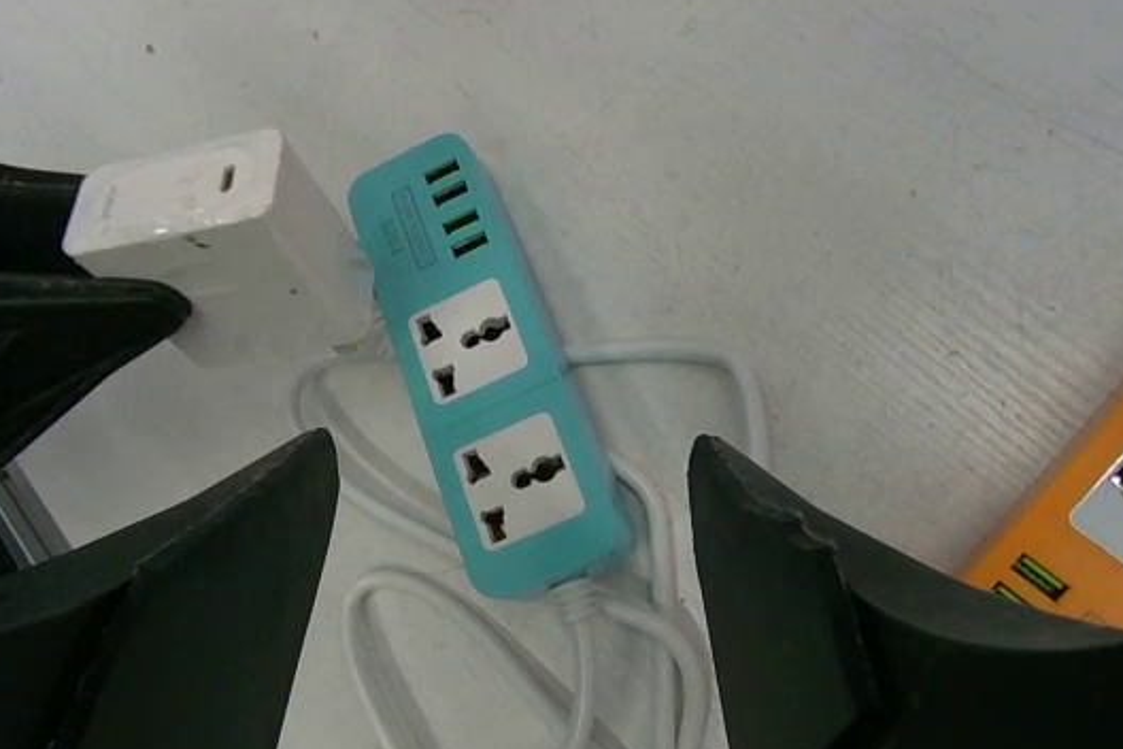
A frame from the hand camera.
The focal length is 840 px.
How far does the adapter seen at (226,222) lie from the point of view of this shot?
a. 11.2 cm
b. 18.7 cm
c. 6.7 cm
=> b
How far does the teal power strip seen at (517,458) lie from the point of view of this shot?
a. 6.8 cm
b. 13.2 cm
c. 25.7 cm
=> c
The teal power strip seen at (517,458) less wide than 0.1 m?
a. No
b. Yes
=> b
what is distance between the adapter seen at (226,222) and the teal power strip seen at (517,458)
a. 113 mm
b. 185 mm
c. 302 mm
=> a
